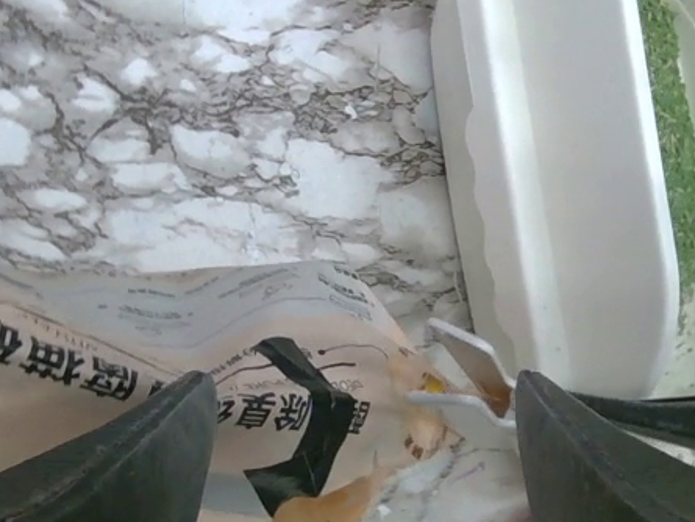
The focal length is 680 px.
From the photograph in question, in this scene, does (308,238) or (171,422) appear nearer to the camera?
(171,422)

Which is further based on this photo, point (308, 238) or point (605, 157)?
point (308, 238)

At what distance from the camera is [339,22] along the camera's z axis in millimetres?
383

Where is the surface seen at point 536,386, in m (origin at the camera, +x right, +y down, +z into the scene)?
(0.037, 0.025, 0.130)

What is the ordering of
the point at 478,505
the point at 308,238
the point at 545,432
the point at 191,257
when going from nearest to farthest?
the point at 545,432
the point at 191,257
the point at 308,238
the point at 478,505

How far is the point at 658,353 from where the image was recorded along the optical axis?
0.956 feet

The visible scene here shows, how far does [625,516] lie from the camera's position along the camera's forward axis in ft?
0.25

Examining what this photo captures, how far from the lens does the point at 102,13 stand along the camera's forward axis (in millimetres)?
328

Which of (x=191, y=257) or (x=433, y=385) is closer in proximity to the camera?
(x=433, y=385)

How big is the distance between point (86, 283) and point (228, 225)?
72mm

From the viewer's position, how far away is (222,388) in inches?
7.19

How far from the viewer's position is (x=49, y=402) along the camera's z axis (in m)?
0.14

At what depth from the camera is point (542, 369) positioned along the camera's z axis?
322mm

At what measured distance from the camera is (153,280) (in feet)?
1.00

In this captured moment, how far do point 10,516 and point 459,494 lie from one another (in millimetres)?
356

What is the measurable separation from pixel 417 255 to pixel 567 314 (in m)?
0.10

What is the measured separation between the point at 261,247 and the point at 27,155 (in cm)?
11.3

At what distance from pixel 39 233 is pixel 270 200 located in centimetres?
10.9

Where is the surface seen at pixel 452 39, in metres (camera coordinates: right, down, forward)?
(0.057, -0.118, 0.365)

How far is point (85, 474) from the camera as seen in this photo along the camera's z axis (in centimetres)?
9.0

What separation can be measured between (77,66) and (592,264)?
254mm

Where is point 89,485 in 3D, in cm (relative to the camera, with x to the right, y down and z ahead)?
(-3.3, 2.9, 8.8)

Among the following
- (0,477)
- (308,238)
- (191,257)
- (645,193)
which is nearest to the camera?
(0,477)
